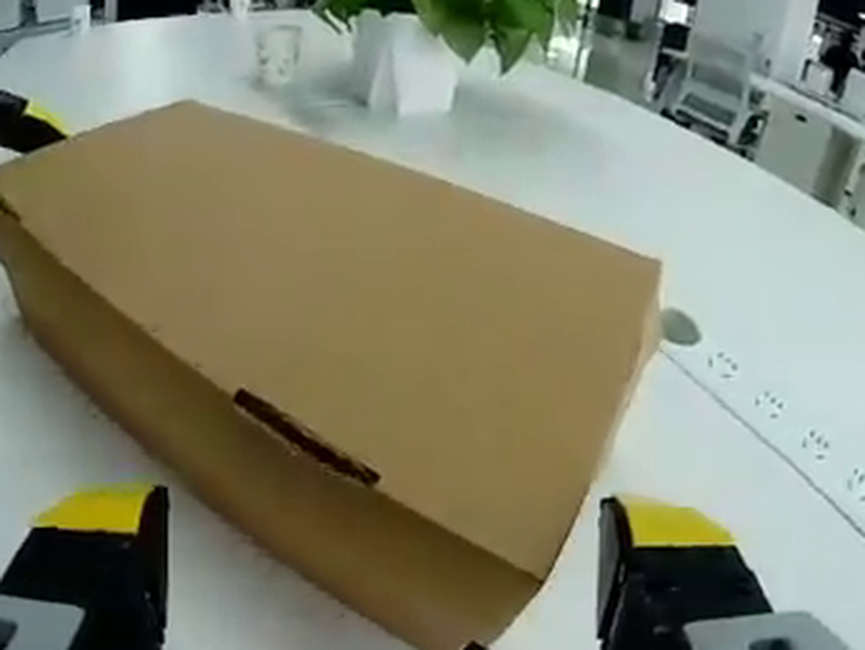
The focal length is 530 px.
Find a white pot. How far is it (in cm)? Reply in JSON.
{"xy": [408, 71], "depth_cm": 61.8}
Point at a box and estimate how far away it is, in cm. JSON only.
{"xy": [373, 358], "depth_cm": 13.2}
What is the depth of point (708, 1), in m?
4.083
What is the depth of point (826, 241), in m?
0.490
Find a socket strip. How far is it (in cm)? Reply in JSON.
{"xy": [801, 438], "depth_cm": 22.7}
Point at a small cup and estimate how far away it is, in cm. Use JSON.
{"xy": [273, 43], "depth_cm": 69.4}
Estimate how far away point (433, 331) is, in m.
0.144
